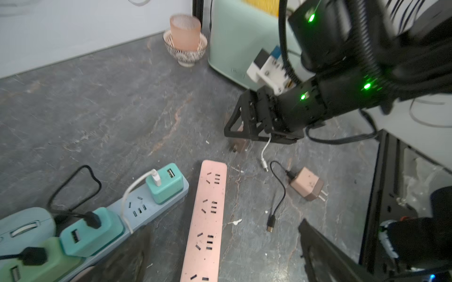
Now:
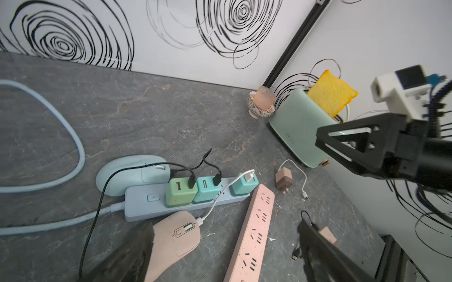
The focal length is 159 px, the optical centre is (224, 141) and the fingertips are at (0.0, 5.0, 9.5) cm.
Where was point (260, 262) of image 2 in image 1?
[214, 276]
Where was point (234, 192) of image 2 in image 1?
[156, 202]
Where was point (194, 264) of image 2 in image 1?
out of view
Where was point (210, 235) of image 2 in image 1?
[146, 270]
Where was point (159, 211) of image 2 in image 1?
out of view
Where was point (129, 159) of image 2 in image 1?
out of view
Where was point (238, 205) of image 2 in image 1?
[182, 204]
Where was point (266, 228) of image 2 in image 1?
[218, 222]
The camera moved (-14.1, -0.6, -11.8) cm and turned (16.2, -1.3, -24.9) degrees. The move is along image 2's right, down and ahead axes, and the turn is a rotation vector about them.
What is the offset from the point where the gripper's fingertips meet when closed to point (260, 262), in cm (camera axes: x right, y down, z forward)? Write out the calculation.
Same point in image 1: (214, 276)
Lens distortion: small
Without the rotation = (214, 276) rotated by (-16.2, 1.3, 24.9) degrees = (127, 353)
Parallax in x = 127 - 260 = -133 px
Pixels from centre = 127 - 224 = -97 px
Depth = (focal length * move right - pixels from centre * move ahead) / parallax = (159 * (-14.1) - (-97) * (-11.8)) / (-133) = (-2241.9 - 1144.6) / (-133) = -3386.5 / (-133) = 25.5 cm
Right of the camera: about 5.7 cm
Down from the camera: about 18.2 cm
From the fingertips = (right, down, depth) - fingertips = (5.7, 18.2, 25.5) - (0.0, 5.0, 9.5) = (5.7, 13.2, 16.0) cm
Between the fingers? no
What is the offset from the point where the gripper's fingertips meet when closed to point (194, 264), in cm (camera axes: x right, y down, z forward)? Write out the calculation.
Same point in image 1: out of view, so can't triangulate
Depth: about 24.6 cm
Right of the camera: about -4.7 cm
Down from the camera: about 17.8 cm
From the fingertips = (right, down, depth) - fingertips = (-4.7, 17.8, 24.6) - (0.0, 5.0, 9.5) = (-4.7, 12.8, 15.1) cm
Between the fingers? no
